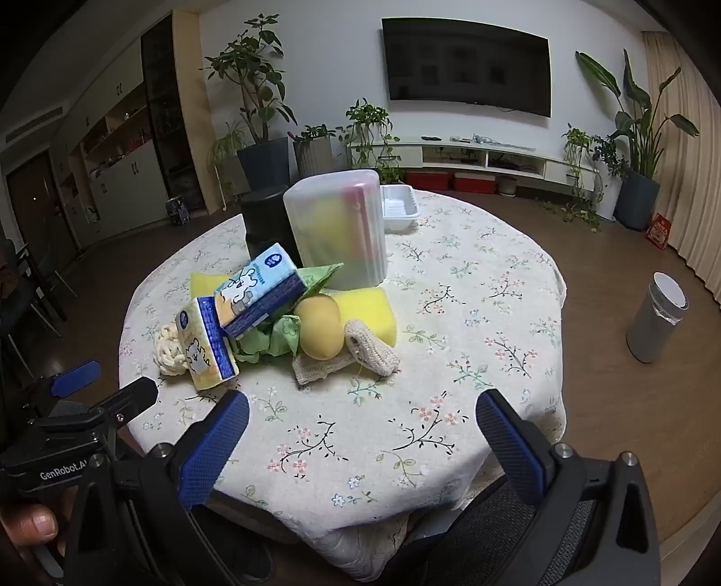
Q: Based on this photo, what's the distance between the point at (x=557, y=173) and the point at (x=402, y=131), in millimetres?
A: ~1269 millimetres
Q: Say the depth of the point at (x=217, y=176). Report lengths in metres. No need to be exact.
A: About 2.08 metres.
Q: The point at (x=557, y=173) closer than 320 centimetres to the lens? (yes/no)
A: yes
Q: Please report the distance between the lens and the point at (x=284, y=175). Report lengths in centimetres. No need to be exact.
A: The camera is 197 centimetres from the point at (x=284, y=175).
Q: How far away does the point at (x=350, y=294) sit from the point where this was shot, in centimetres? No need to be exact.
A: That's 28 centimetres.
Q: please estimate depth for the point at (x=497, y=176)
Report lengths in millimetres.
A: Close to 1800 millimetres.
